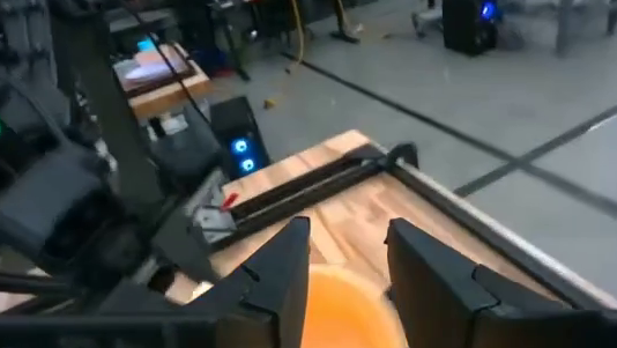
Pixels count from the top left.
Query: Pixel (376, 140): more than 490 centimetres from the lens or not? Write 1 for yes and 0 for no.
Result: 0
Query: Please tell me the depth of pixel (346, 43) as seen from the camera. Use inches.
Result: Looks like 182.5 inches.
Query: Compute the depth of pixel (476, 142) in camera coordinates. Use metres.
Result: Somewhere near 2.202 metres.
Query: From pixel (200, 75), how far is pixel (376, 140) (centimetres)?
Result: Just about 131.8 centimetres.
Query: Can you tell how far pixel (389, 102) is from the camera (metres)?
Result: 2.959 metres, roughly.
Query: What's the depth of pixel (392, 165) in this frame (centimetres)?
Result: The camera is 66.9 centimetres from pixel (392, 165).
